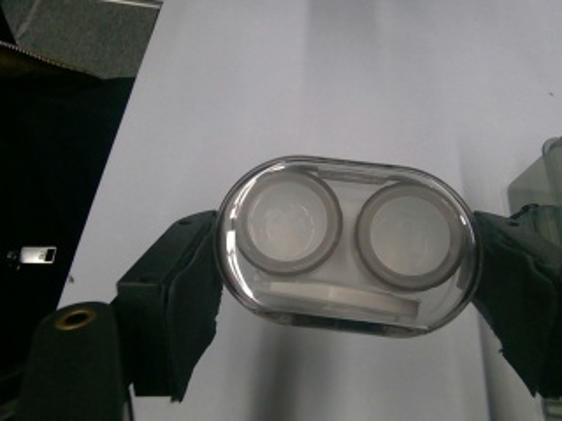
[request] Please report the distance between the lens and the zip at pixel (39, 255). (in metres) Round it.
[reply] about 0.20 metres
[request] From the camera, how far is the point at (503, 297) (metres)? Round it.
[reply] about 0.08 metres
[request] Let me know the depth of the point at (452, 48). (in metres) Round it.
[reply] about 0.21 metres
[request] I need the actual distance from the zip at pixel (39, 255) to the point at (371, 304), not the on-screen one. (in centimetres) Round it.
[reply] about 19 centimetres
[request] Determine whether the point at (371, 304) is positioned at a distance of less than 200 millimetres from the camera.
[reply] yes
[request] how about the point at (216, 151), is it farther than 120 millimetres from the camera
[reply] yes
